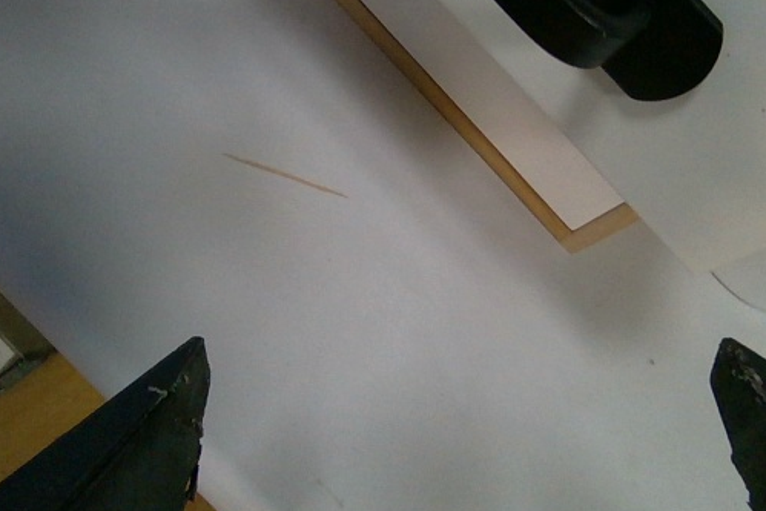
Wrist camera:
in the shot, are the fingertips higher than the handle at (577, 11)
no
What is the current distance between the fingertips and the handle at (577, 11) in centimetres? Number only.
8.0
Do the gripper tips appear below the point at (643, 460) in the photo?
no
